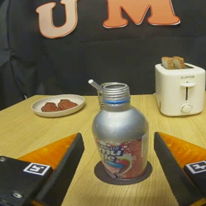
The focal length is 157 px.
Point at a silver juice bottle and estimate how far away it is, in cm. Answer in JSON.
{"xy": [120, 131], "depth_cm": 17.4}
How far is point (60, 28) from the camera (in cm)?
85.9
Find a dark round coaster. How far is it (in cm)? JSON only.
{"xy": [124, 181], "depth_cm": 20.9}
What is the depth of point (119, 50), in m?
0.79
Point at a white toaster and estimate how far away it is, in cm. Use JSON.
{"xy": [179, 89], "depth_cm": 41.1}
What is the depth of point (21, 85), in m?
1.02
